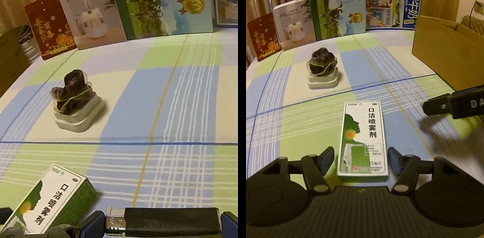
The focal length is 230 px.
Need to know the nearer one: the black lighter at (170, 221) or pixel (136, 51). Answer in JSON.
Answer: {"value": "black lighter at (170, 221)"}
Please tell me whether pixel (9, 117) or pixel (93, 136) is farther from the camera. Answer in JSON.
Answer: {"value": "pixel (9, 117)"}
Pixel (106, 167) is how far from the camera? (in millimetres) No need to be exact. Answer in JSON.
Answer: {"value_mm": 257}
